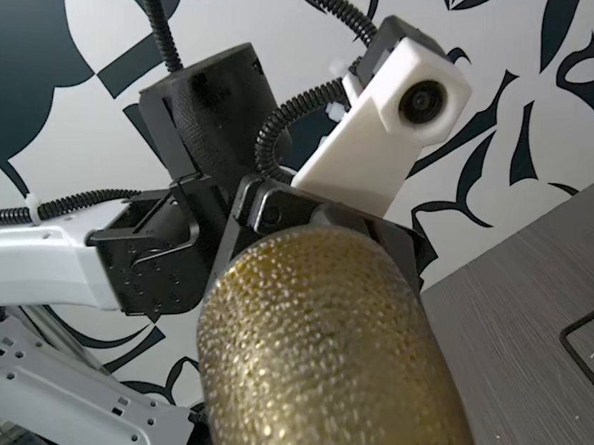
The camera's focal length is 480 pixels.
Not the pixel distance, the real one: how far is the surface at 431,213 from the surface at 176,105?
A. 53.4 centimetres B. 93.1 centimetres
A. 53.4 centimetres
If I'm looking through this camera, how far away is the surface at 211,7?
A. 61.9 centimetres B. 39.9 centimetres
A. 61.9 centimetres
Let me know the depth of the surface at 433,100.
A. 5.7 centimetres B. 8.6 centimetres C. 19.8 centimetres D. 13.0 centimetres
C. 19.8 centimetres
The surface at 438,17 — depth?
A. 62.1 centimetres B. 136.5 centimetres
A. 62.1 centimetres
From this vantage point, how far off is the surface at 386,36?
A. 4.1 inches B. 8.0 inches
B. 8.0 inches
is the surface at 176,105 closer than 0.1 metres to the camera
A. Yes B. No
B. No
